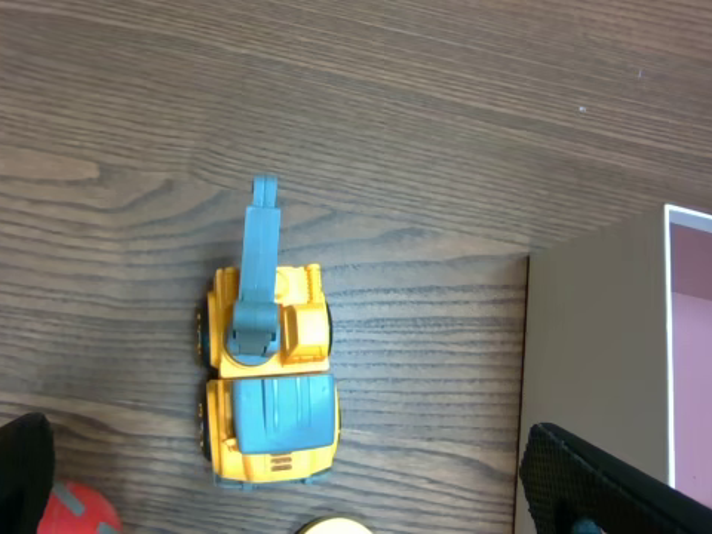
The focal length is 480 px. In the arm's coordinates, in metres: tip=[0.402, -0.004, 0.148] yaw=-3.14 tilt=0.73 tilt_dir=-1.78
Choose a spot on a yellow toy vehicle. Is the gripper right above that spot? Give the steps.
Yellow toy vehicle: at (264, 321)
Spot straight below the gripper: (244, 416)
Error right in the image ≈ 0.004 m
Error up in the image ≈ 0.035 m
Image right, in the arm's axes = (cos(yaw), sin(yaw)) = (cos(-3.14), sin(-3.14)) = (-1.000, -0.002)
Image up, in the arm's axes = (-sin(yaw), cos(yaw)) = (0.002, -1.000)
Move = error right * image right + error up * image up = 0.004 * (-1.000, -0.002) + 0.035 * (0.002, -1.000) = (-0.004, -0.035) m
Target = tip + move = (0.402, -0.004) + (-0.004, -0.035) = (0.398, -0.039) m
Length of the move = sqrt((-0.004)^2 + (-0.035)^2) = 0.035 m
Lined up (within 0.02 m)? 0.035 >= 0.02, so no
